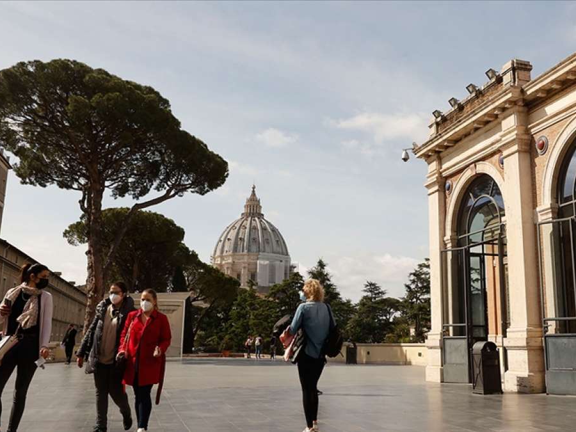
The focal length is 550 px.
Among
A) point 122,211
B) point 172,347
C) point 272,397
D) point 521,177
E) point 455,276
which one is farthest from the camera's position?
point 122,211

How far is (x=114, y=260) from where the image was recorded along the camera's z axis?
4140 centimetres

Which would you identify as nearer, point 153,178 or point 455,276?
point 455,276

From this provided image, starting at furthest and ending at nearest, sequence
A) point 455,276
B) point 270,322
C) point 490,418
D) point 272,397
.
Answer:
1. point 270,322
2. point 455,276
3. point 272,397
4. point 490,418

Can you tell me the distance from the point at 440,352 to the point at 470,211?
3.79 m

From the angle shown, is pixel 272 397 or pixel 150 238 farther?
pixel 150 238

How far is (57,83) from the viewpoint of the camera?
24652 mm

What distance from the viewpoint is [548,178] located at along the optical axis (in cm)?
1183

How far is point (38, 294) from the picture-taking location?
18.2ft

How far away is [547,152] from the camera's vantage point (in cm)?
1196

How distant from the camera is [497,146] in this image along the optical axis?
13.2 m

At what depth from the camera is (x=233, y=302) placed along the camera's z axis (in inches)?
2287

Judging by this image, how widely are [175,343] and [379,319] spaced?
28.5 m

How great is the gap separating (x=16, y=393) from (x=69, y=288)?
60.6 m

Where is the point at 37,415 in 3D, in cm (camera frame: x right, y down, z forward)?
(-345, 275, 765)

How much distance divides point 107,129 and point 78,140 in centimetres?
149

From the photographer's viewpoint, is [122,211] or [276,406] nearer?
[276,406]

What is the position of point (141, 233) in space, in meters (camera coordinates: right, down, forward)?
(-10.99, 1.34, 41.54)

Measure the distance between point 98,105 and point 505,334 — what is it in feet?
61.2

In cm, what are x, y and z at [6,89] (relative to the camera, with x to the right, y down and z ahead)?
(-1233, -552, 2436)

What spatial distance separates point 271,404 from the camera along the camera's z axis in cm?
920

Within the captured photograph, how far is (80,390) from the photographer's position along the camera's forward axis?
444 inches

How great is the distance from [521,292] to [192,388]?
293 inches
